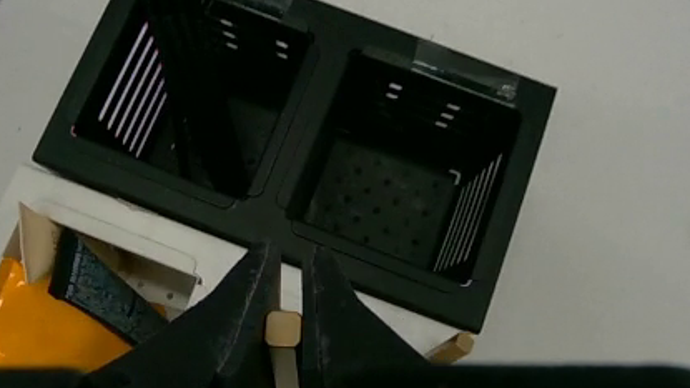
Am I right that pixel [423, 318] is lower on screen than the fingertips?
yes
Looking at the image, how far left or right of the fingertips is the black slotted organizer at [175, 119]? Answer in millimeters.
64 to the left
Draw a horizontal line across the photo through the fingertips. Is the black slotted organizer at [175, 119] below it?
no
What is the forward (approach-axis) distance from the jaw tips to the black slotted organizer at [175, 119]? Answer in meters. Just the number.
0.141
